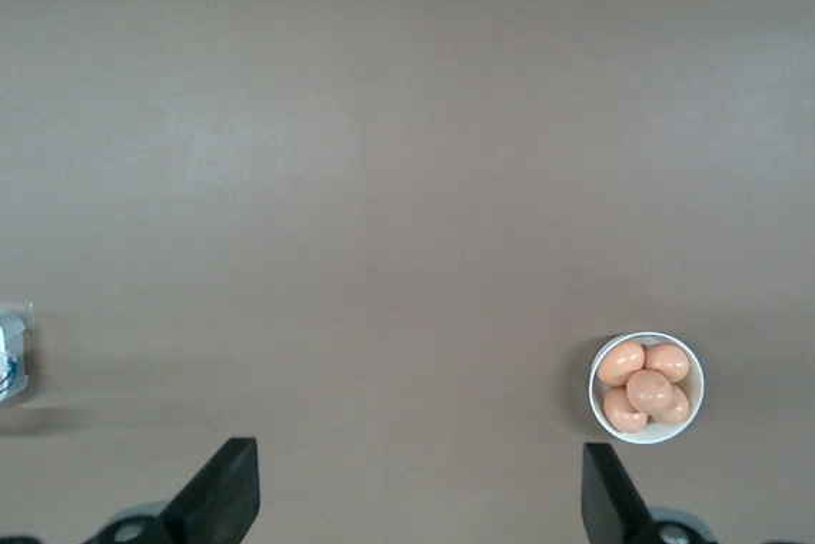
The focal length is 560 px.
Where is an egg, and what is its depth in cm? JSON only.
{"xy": [624, 360], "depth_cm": 56.8}
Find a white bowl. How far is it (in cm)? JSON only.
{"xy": [655, 431], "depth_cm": 57.7}
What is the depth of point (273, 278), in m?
0.607
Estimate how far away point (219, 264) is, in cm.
60.6
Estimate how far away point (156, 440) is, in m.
0.624
